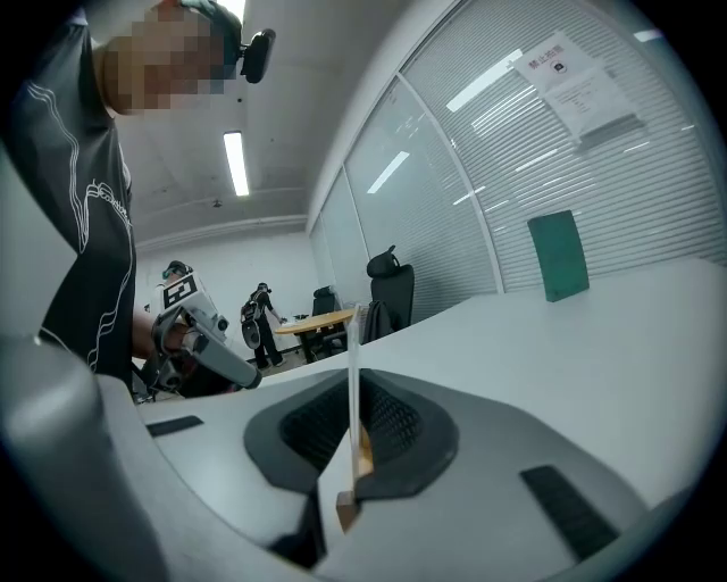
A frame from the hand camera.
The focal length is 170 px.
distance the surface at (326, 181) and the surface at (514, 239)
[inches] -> 95.7 in
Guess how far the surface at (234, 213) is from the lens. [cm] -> 323.2 cm
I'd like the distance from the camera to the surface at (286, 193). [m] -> 3.424 m
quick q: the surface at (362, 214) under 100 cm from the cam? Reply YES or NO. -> NO
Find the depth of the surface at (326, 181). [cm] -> 224.7 cm
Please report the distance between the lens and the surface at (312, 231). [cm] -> 344.7 cm
